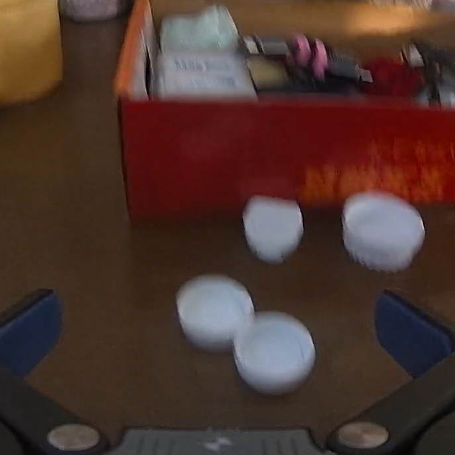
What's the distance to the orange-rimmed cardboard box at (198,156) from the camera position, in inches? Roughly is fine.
9 inches
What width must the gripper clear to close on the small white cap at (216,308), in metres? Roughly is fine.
0.03 metres
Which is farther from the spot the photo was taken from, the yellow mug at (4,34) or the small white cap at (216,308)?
the yellow mug
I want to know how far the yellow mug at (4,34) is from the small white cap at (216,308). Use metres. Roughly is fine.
0.26 metres
